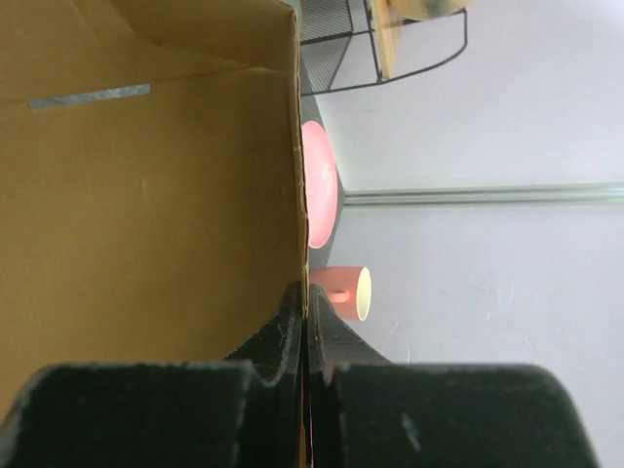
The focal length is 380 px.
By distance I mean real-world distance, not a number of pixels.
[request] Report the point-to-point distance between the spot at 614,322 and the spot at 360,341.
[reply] 65.4cm.
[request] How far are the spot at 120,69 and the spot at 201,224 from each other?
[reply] 8.1cm.
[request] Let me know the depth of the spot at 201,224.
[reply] 17.7cm.
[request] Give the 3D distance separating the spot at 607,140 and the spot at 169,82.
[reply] 72.0cm.
